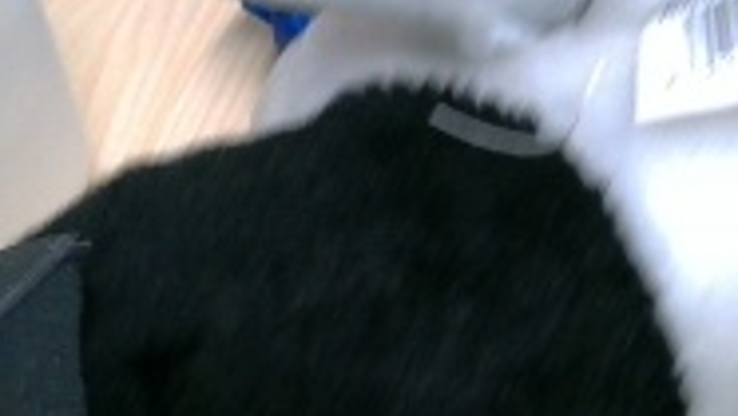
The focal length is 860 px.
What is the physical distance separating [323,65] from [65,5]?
35.2 centimetres

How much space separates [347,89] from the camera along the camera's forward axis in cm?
12.0

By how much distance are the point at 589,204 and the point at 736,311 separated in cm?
2.2

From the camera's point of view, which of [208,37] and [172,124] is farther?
[208,37]

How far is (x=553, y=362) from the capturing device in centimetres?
10.5

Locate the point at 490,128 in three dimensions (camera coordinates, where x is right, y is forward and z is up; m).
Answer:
(0.016, 0.114, 0.010)

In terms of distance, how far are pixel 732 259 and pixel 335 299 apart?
50mm

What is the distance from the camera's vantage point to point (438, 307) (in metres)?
0.107

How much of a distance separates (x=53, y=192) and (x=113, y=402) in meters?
0.245

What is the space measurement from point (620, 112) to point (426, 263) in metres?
0.031

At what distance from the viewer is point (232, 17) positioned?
425mm

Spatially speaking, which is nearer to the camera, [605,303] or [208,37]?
[605,303]

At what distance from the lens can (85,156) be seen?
0.334 metres

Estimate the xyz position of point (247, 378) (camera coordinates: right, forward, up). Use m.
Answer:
(-0.015, 0.104, -0.021)

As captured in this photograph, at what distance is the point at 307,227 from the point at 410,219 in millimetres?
13

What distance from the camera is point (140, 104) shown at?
0.386 m

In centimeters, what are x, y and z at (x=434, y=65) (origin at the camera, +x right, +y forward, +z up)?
(0.9, 11.6, 1.9)

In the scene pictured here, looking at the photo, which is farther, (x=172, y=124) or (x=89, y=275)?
(x=172, y=124)

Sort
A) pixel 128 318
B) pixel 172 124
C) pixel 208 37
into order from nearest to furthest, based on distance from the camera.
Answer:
pixel 128 318 < pixel 172 124 < pixel 208 37

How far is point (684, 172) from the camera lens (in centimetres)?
10.8

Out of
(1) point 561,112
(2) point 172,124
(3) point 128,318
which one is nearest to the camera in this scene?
(3) point 128,318

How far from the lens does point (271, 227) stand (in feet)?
0.368

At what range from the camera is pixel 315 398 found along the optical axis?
10.3cm
